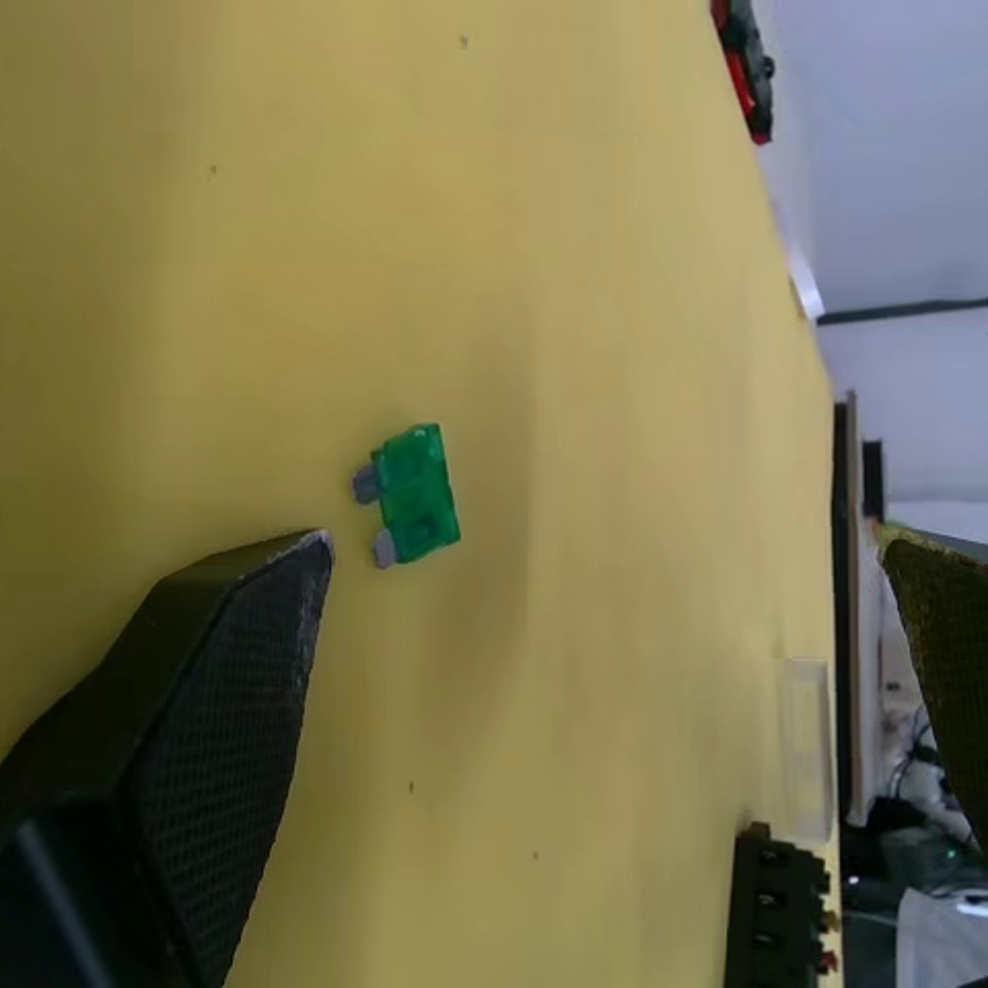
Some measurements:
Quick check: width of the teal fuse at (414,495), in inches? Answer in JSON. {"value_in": 0.5}
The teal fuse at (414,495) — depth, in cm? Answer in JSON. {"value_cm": 11.8}
